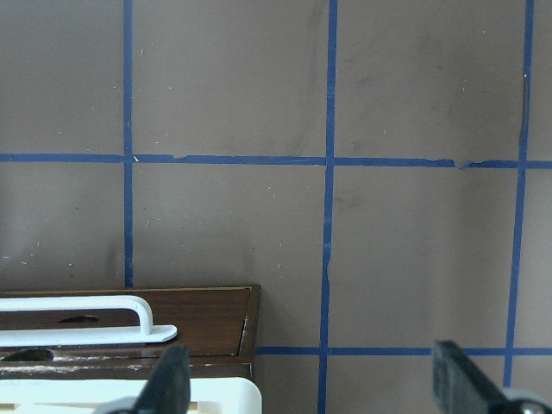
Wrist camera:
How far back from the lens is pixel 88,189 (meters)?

About 0.485 m

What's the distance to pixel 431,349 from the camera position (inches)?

About 20.0 in

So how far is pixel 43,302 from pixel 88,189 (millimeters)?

About 162 mm

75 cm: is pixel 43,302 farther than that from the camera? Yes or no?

No

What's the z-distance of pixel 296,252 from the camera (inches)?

About 19.5 in

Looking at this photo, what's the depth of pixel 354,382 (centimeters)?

About 51.0 cm

